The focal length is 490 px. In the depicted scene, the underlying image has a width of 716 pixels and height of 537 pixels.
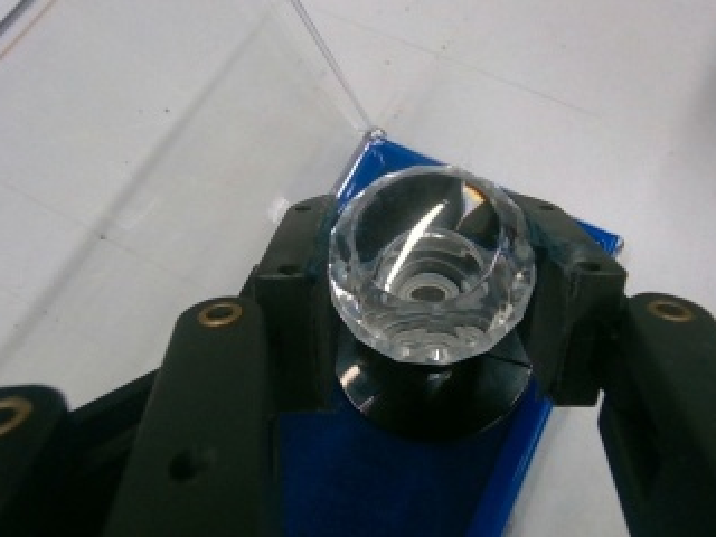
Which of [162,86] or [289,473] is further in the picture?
[162,86]

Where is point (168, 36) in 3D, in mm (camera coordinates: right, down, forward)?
(-75, -93, 200)

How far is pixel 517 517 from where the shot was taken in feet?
0.430

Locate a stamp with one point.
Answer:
[430,278]

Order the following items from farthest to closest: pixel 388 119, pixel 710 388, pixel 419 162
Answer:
pixel 388 119 > pixel 419 162 > pixel 710 388

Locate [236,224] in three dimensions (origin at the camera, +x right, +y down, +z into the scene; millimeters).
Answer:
(-41, -15, 170)

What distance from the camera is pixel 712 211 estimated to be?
153mm

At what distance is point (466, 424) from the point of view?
106mm

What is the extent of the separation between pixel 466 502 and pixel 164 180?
0.145m

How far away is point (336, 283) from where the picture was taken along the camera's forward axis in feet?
0.292

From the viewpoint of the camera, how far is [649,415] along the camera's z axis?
63 millimetres

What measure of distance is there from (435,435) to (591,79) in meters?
0.145

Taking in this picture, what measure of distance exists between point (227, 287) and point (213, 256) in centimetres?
1.2

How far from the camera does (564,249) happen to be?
0.082 meters

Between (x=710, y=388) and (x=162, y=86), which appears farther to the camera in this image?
(x=162, y=86)

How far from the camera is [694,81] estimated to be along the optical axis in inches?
6.66

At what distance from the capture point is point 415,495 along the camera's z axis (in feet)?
0.405

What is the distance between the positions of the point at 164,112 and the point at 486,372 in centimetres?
15.4
